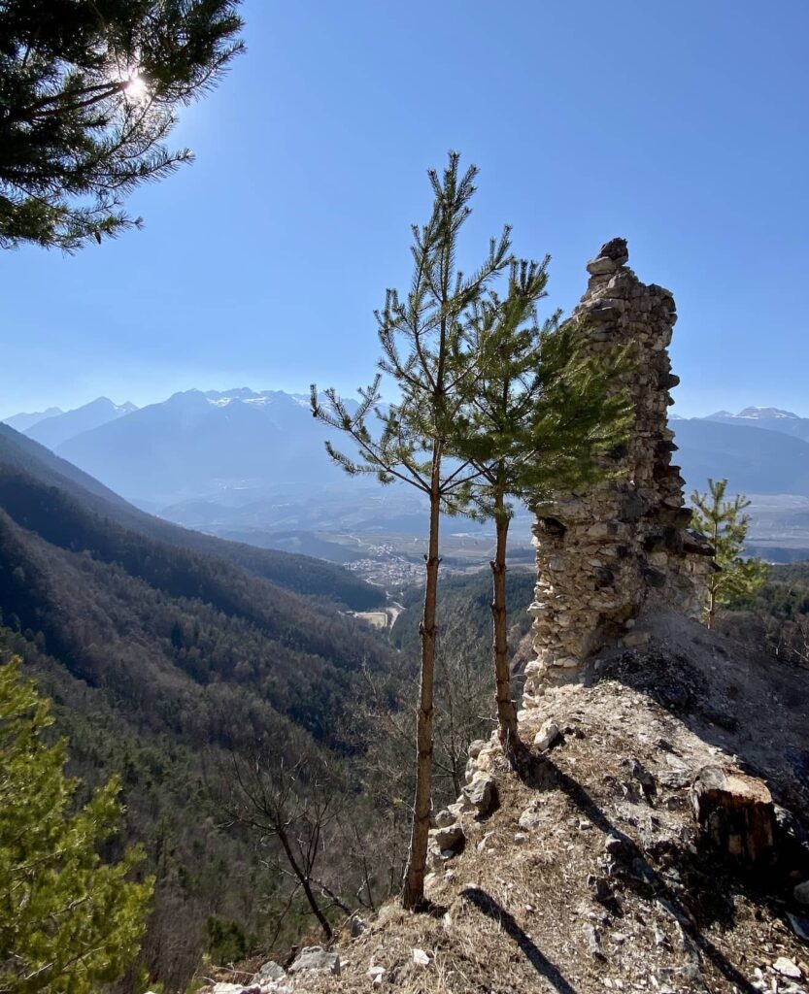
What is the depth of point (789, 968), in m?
3.393
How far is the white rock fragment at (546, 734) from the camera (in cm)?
587.5
